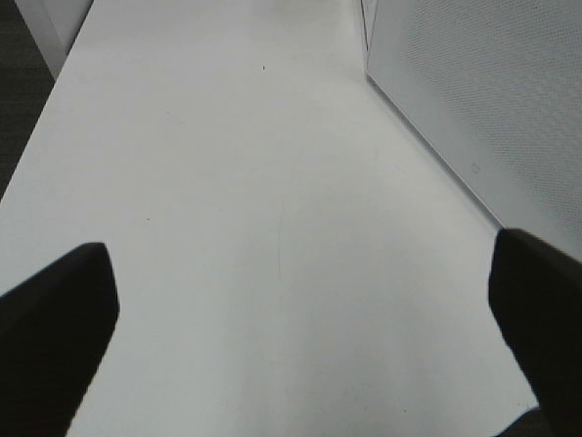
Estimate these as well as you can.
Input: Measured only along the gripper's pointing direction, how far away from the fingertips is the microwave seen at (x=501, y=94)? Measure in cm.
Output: Approximately 26 cm.
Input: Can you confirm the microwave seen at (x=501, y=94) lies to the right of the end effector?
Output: Yes
